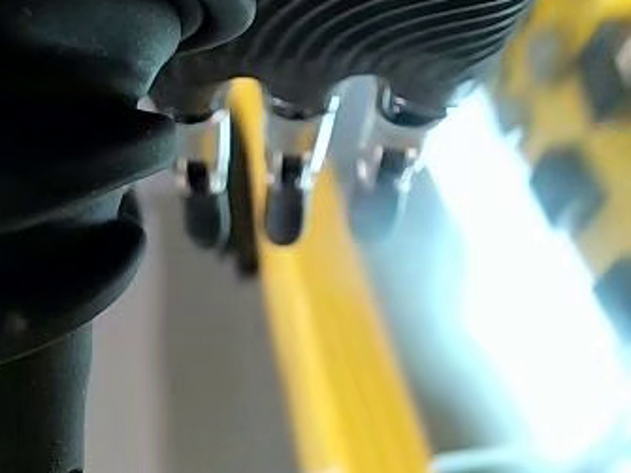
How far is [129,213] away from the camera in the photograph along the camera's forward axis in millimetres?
81

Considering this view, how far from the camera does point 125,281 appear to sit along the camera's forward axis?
6.5 cm

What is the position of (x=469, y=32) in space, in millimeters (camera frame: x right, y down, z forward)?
(26, -35, 109)

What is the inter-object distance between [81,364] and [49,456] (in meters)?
0.012

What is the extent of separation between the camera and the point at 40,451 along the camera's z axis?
61 mm

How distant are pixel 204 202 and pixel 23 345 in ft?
0.400

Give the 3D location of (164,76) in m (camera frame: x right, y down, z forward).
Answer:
(-0.030, -0.032, 0.113)

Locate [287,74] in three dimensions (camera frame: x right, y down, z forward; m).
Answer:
(-0.006, -0.030, 0.112)

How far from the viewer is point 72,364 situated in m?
0.063

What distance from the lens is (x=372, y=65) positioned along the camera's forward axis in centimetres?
11.5

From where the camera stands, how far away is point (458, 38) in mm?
111

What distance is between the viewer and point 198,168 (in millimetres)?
163

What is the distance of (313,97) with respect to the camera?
127 mm

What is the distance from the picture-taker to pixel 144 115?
6.7 cm
